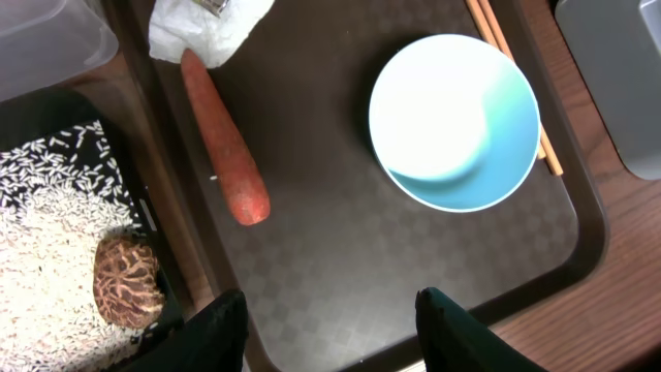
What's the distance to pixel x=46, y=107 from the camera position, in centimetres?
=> 21.1 cm.
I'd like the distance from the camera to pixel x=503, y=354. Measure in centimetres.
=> 5.9 cm.
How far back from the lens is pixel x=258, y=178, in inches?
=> 9.1 in.
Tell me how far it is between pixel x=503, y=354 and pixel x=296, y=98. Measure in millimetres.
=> 231 mm.
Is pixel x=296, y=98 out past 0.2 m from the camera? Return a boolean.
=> True
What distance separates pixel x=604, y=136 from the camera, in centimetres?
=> 28.6 cm.
